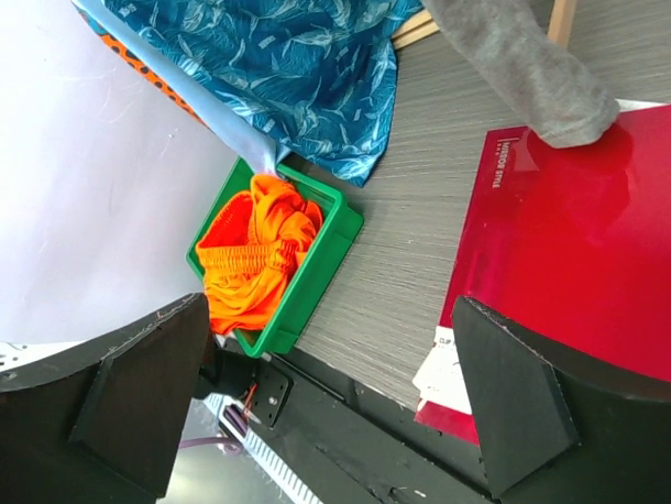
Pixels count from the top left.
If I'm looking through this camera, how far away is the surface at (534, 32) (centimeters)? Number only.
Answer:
32.4
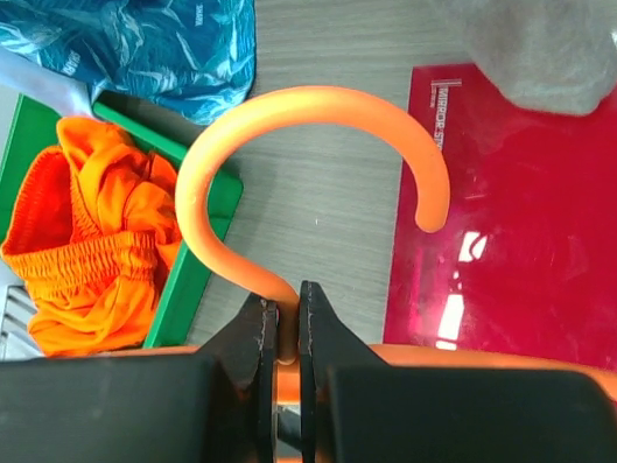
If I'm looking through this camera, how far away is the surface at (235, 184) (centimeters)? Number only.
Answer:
44.2
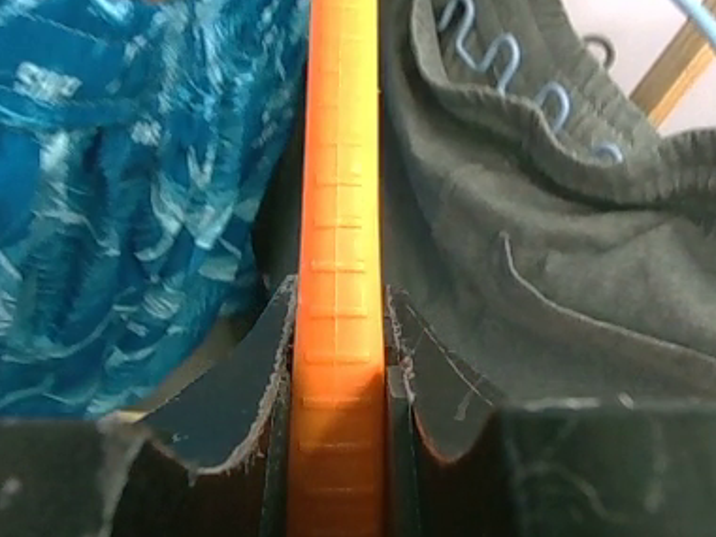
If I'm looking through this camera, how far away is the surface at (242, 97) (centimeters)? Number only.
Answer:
35.6
